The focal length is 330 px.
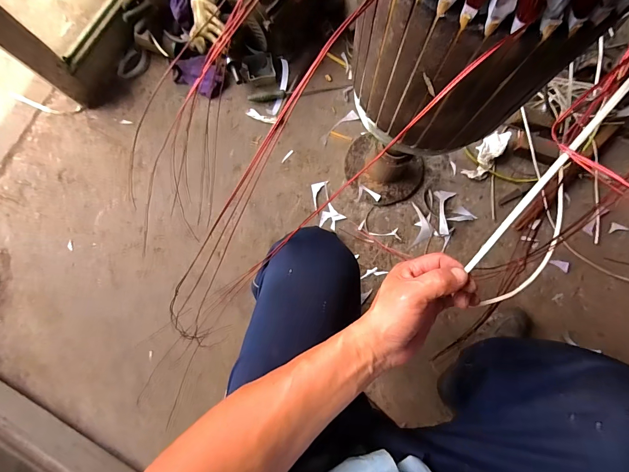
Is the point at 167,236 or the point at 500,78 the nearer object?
the point at 500,78

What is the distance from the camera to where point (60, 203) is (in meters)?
0.85

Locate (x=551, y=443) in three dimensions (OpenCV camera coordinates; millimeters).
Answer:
(257, 225, 354)

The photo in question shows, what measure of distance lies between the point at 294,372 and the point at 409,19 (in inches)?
13.14

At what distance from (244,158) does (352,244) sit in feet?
1.21

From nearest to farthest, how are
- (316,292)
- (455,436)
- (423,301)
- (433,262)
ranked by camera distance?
(423,301), (433,262), (316,292), (455,436)

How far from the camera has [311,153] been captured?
0.89m

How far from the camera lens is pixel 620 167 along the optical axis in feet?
2.85

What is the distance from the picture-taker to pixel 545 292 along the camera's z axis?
82.5 cm

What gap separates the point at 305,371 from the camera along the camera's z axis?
0.31 metres

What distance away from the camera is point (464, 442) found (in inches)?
15.85

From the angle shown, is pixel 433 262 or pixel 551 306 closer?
pixel 433 262

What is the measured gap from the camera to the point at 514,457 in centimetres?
36.9

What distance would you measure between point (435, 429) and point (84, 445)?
77.2 centimetres

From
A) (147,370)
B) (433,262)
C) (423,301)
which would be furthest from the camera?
(147,370)

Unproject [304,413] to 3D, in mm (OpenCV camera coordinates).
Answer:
(-10, 166, 306)

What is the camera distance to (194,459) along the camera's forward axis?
0.28m

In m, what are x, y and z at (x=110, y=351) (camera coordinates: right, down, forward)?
(-0.530, 0.299, 0.848)

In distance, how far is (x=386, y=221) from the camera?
0.86 meters

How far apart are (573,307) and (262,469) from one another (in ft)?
2.81

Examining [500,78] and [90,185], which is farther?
[90,185]

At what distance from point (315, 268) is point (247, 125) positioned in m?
0.66

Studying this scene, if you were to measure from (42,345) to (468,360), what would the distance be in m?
1.03
